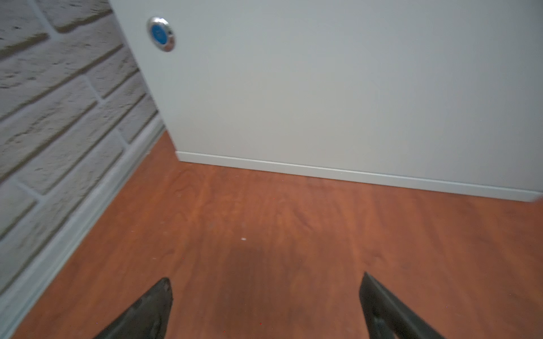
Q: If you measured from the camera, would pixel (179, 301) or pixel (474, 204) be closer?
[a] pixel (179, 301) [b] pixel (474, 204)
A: a
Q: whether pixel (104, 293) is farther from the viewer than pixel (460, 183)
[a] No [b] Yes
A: a
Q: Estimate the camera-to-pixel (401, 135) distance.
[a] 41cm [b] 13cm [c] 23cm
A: c
